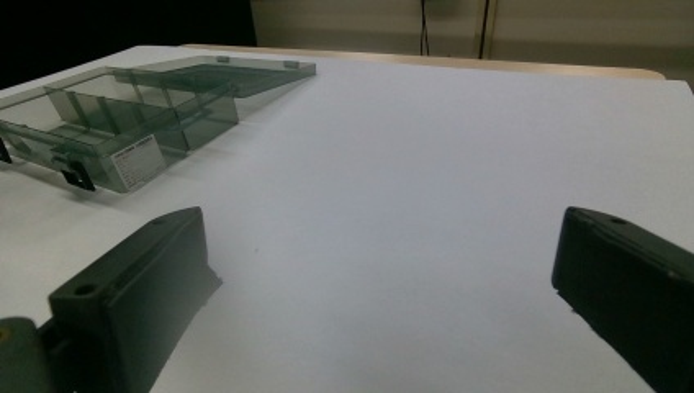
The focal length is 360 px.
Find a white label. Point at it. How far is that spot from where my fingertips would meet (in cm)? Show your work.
Where the fingertips would meet: pixel (374, 216), depth ~ 11.2 cm
White label: pixel (138, 159), depth ~ 25.3 cm
Ahead = object depth - fingertip depth = 25.3 - 11.2 = 14.1 cm
Right of the fingertips ~ -15.7 cm
Down from the fingertips ~ -3.2 cm
Straight-line distance = sqrt(ahead**2 + right**2 + down**2) = sqrt(14.1**2 + (-15.7)**2 + (-3.2)**2) = 21.3 cm
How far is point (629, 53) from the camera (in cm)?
123.8
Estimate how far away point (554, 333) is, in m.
0.145
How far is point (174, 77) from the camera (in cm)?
34.8
